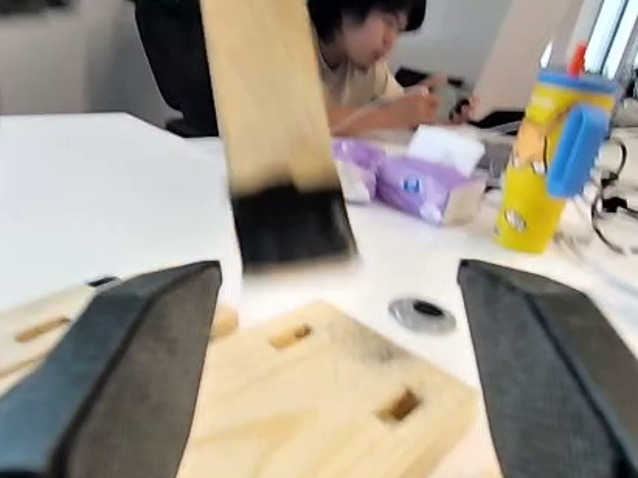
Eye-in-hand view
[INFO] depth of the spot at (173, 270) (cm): 9
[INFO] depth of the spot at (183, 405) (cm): 8
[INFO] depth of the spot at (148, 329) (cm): 7
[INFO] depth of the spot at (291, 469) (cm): 21
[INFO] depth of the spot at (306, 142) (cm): 13
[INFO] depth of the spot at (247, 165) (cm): 13
